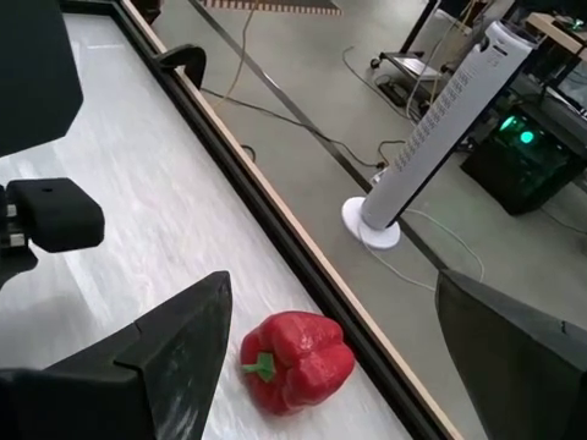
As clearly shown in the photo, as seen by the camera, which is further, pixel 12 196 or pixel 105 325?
pixel 105 325

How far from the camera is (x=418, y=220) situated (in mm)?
2157

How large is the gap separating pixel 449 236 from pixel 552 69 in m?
1.532

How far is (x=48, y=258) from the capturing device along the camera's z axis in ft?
1.053

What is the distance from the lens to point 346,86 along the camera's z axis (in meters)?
2.971

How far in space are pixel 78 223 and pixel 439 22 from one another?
385.4cm

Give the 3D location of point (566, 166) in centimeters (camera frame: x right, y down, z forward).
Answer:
(157.8, -30.7, 226.9)

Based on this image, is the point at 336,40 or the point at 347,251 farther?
the point at 336,40

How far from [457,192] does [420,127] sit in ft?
3.745

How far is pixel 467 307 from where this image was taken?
88mm

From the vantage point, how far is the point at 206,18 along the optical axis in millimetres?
2891

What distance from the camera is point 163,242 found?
371 mm

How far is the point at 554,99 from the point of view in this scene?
2491 mm

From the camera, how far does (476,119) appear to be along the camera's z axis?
4.528ft

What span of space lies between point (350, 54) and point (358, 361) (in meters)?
3.483

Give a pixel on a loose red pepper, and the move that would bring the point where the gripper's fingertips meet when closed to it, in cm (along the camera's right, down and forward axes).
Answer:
[295, 359], offset (-1.0, 7.8, 16.6)

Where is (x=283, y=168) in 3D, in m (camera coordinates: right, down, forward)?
(-0.052, -0.265, 2.045)

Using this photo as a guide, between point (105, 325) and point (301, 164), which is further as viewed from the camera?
point (301, 164)
